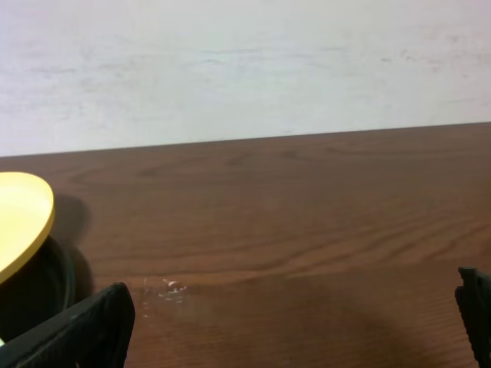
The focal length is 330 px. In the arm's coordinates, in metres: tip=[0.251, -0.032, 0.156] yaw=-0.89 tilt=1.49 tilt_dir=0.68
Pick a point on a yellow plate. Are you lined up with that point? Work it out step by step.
Yellow plate: at (6, 197)
Spot straight below the gripper: below the image
Offset right in the image ≈ -0.335 m
Offset up in the image ≈ 0.262 m
Image right, in the arm's axes = (cos(yaw), sin(yaw)) = (cos(-0.89), sin(-0.89)) = (0.629, -0.777)
Image up, in the arm's axes = (-sin(yaw), cos(yaw)) = (0.777, 0.629)
Move = offset right × image right + offset up × image up = -0.335 × (0.629, -0.777) + 0.262 × (0.777, 0.629) = (-0.007, 0.425) m
New position = tip + move = (0.251, -0.032) + (-0.007, 0.425) = (0.244, 0.393) m
Length of the move = √((-0.007)² + 0.425²) = 0.425 m
Lined up (within 0.02 m)? 0.425 ≥ 0.02, so no
